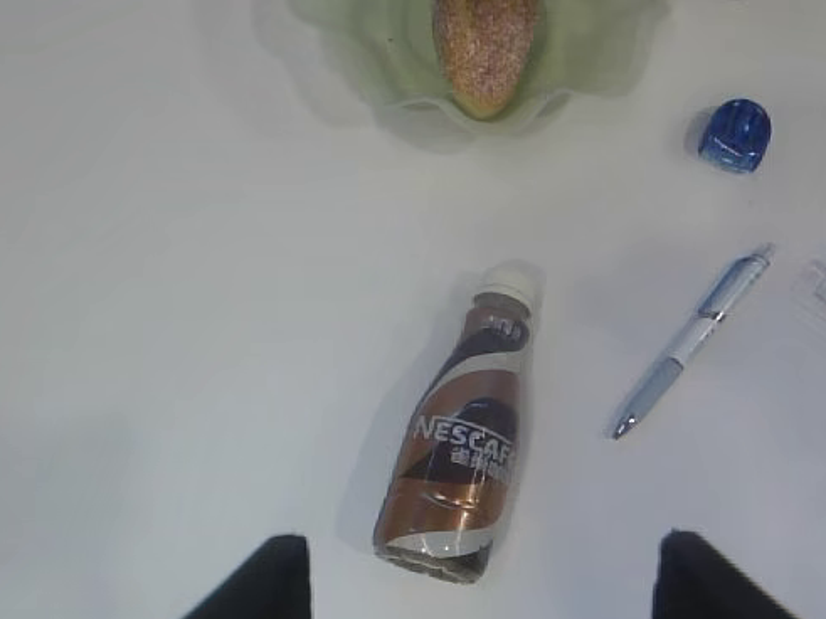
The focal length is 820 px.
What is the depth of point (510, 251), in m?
0.485
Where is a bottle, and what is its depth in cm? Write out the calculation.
Position in the image: (444, 510)
Endpoints: (420, 403), (521, 435)
Span in the image = √((521 - 420)² + (435 - 403)²) = 106 px
True span ≈ 5.3 cm
Depth = focal length · true span / span in the image = 820 · 5.3 / 106 = 41.0 cm
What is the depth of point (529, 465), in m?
0.450
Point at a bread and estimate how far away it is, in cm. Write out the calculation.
Position in the image: (483, 36)
Endpoints: (439, 58), (527, 58)
Span in the image = 527 - 439 = 88 px
True span ≈ 5.0 cm
Depth = focal length · true span / span in the image = 820 · 5.0 / 88 = 46.6 cm
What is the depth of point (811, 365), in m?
0.467
